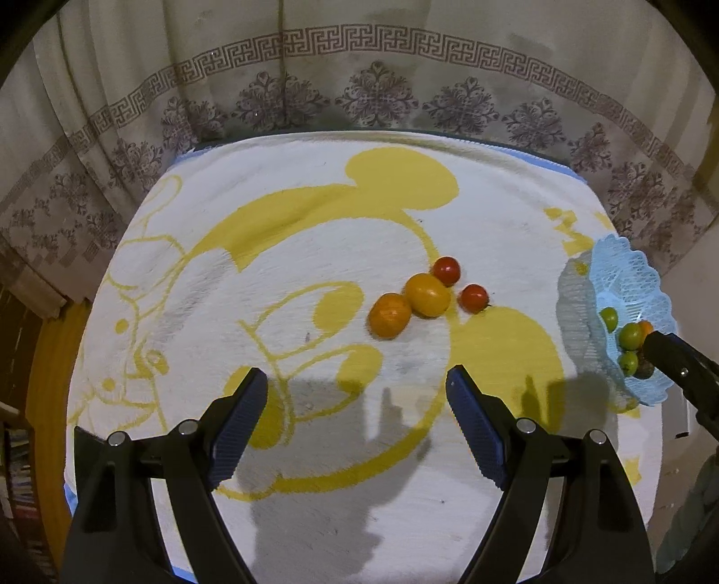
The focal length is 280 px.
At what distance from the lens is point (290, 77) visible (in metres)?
0.33

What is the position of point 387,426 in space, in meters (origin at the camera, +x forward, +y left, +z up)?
(0.211, -0.026, -0.108)

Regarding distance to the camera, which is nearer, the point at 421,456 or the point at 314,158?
the point at 421,456

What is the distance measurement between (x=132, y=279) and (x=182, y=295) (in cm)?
10.1

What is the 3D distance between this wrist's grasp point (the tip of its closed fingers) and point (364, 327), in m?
0.12

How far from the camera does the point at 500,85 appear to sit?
31.4 cm

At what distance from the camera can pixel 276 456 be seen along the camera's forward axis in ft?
0.65

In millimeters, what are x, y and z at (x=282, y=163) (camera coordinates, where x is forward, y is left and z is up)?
(352, 105, 188)

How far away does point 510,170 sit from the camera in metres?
0.35

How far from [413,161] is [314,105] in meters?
0.20

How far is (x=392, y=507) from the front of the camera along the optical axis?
177 millimetres

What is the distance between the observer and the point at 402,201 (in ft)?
1.04

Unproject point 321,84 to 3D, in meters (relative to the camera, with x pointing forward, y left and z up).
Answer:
(0.344, 0.055, 0.337)

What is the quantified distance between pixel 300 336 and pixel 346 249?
10.3 centimetres

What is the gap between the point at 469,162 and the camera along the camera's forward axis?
14.26 inches

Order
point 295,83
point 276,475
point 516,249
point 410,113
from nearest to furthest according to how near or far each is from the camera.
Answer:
point 276,475 → point 516,249 → point 295,83 → point 410,113

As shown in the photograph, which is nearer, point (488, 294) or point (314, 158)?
point (488, 294)

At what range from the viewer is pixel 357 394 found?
22.4 cm

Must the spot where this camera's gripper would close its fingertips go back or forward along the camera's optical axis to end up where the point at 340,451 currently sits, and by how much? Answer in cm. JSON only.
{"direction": "forward", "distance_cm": 7.1}

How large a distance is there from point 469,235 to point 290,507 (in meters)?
0.33

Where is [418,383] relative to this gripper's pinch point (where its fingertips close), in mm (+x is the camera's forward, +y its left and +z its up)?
(96, -54, -41)

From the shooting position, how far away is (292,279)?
27.1cm

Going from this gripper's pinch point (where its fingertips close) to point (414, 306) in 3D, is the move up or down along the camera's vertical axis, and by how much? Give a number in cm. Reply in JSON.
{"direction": "up", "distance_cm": 2.5}

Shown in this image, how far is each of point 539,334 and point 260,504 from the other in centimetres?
31.1

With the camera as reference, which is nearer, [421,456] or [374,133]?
[421,456]

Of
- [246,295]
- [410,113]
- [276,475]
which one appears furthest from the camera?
[410,113]

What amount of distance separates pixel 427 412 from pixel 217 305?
22.4 centimetres
